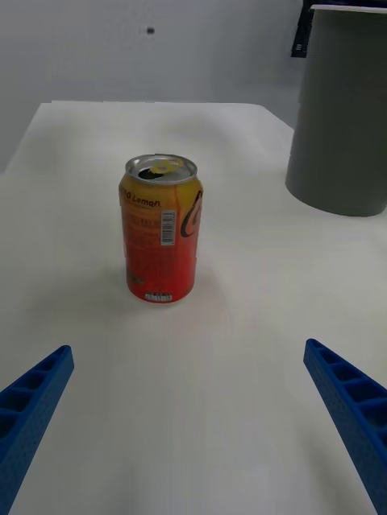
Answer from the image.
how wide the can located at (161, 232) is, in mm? 61 mm
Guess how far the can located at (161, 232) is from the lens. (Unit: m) 0.241 m
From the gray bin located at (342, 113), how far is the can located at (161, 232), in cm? 29.6 cm
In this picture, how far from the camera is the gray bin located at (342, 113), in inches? 15.0 in
